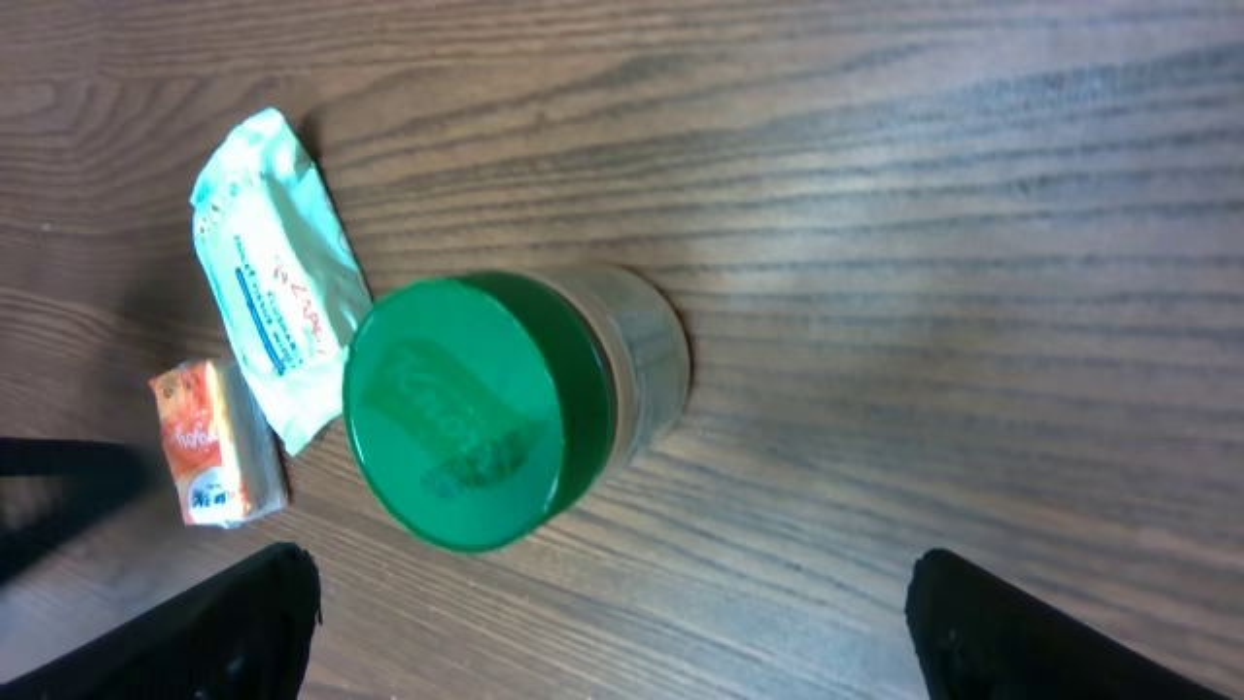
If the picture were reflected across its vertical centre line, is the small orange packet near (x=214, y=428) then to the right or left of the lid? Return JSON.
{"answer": "right"}
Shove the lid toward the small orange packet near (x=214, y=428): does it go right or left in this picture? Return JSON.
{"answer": "left"}
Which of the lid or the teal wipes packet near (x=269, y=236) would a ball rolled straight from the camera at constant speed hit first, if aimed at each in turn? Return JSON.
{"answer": "the lid"}
